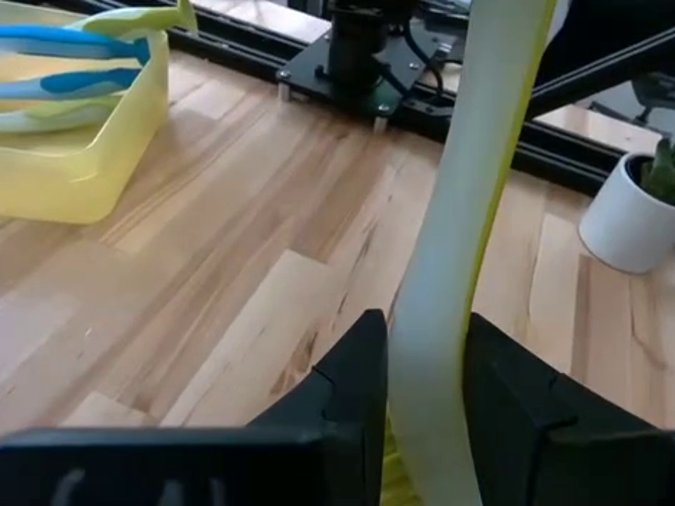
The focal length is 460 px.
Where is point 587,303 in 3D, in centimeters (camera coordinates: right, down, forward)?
(19.7, 4.0, 34.6)

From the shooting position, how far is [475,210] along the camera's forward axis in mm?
92

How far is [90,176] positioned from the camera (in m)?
0.318

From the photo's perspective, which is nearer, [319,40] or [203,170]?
[203,170]

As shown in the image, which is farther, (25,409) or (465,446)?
(25,409)

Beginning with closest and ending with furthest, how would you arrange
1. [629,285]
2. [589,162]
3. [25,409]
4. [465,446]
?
[465,446] → [25,409] → [629,285] → [589,162]

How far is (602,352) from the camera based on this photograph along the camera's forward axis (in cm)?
31.7

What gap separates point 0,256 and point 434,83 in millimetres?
425

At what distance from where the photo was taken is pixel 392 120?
18.80 inches

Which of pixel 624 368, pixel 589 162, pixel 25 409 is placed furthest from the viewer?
pixel 589 162

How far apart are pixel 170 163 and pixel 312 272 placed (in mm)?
164

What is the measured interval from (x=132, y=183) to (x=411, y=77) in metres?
0.293

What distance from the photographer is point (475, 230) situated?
0.302 ft

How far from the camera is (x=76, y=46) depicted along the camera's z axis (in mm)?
381

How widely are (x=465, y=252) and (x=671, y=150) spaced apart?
0.342m

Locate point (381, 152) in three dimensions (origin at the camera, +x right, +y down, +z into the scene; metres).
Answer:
(0.043, -0.098, 0.448)

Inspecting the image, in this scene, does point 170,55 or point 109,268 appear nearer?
point 109,268

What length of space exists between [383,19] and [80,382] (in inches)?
15.04

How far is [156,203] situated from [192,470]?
36.3 centimetres

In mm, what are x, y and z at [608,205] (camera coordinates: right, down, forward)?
(223, -40, 359)

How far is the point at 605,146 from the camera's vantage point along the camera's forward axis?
1.530 feet

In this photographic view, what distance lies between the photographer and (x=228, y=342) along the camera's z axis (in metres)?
0.298

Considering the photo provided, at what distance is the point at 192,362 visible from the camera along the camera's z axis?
287mm
